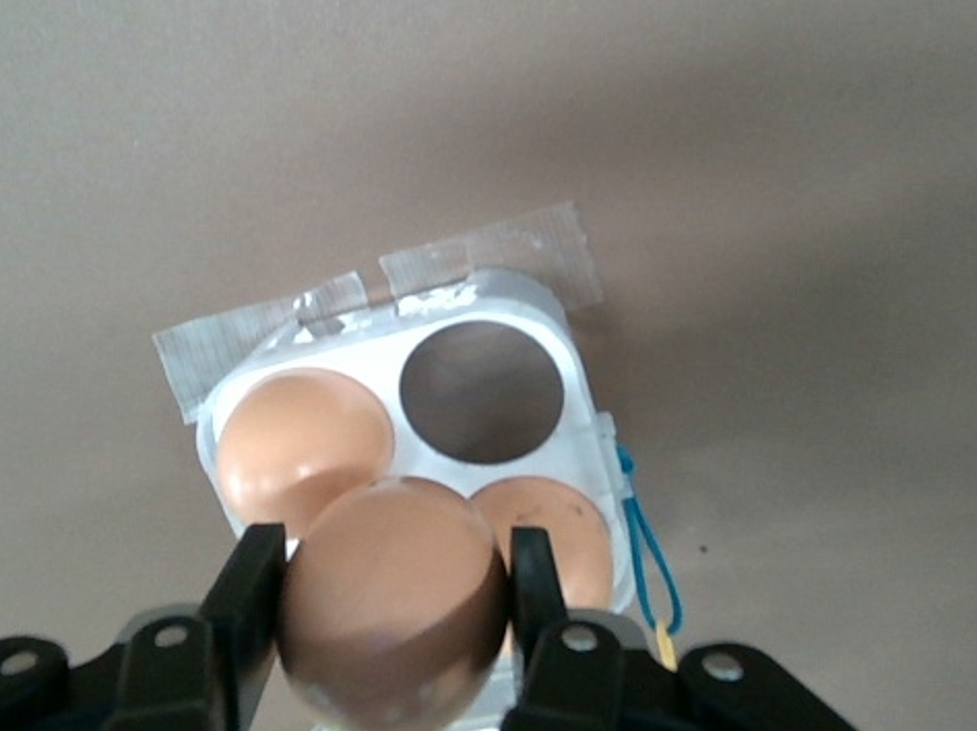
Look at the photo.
> Does the egg have a width larger than 72 millimeters?
a: Yes
b: No
b
> Say how far the box seen at (407, 380) is from the egg seen at (391, 604).
a: 7 millimeters
b: 78 millimeters
c: 36 millimeters
d: 16 millimeters
b
